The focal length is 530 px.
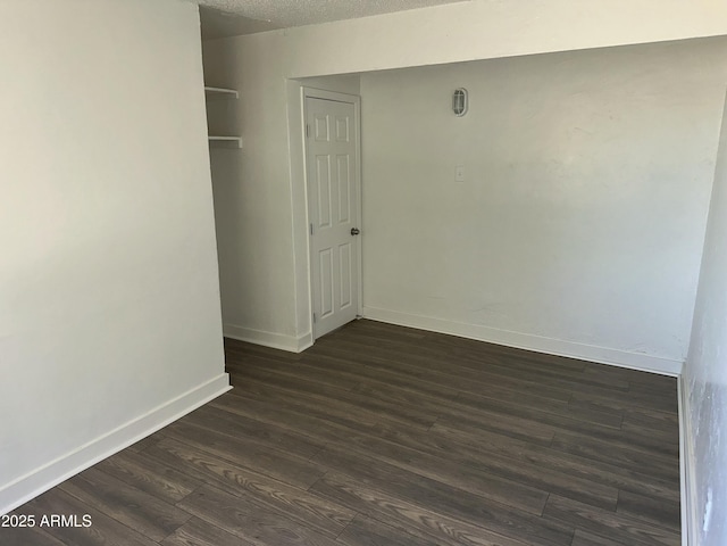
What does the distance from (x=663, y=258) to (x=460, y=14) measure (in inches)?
81.1

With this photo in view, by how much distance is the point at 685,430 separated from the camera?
2762 millimetres

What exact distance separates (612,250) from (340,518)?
2.59 m

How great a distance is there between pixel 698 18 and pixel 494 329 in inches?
98.1

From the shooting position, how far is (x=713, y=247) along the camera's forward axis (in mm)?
2693

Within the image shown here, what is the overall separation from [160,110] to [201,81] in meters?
0.35

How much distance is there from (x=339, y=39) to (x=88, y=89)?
5.08 feet

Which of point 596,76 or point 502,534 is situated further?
point 596,76

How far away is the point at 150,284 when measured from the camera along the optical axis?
111 inches

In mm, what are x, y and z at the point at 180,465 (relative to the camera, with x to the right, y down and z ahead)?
(-907, 952, 2600)

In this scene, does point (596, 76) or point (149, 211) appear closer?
point (149, 211)

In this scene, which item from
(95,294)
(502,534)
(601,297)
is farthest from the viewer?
(601,297)

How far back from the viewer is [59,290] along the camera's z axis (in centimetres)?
240

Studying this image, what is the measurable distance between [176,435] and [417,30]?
264 centimetres

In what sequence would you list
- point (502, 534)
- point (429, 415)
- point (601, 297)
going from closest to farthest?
1. point (502, 534)
2. point (429, 415)
3. point (601, 297)

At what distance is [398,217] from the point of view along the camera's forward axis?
14.7ft

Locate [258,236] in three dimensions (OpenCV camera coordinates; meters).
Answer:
(-0.81, -0.28, 4.04)

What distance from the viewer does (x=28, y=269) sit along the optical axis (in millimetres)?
2270

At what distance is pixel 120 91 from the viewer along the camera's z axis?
257cm

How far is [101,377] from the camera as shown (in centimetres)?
264

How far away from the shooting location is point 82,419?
8.45ft

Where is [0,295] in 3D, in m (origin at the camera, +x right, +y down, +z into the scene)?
(-1.51, 0.09, 2.18)

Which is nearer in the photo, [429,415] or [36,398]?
[36,398]
